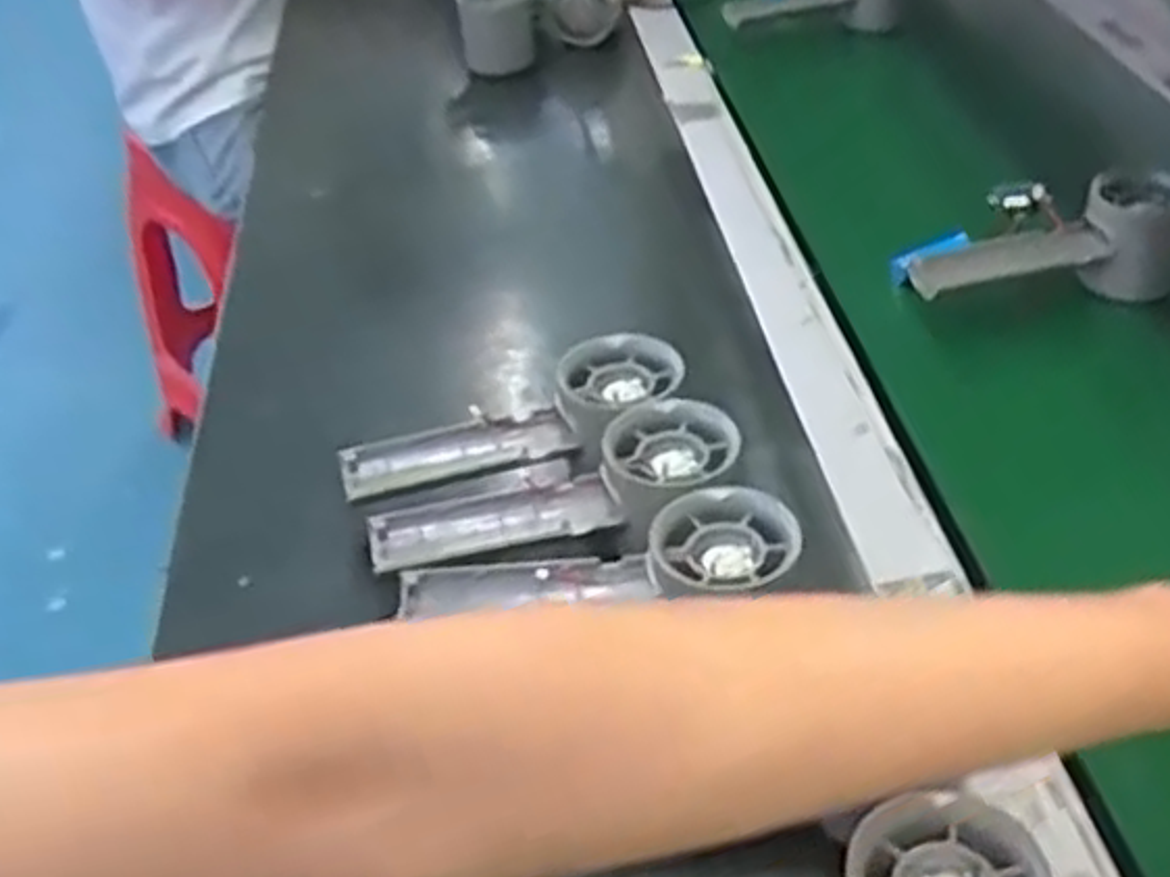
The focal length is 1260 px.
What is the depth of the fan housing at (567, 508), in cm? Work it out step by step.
Endpoints: (372, 572), (733, 423)
Physical size: about 16.8 cm
Size in pixels = sqrt((733 - 372)^2 + (572 - 423)^2) = 391 px
Distance = focal length * physical size / size in pixels = 1260 * 16.8 / 391 = 54.1 cm
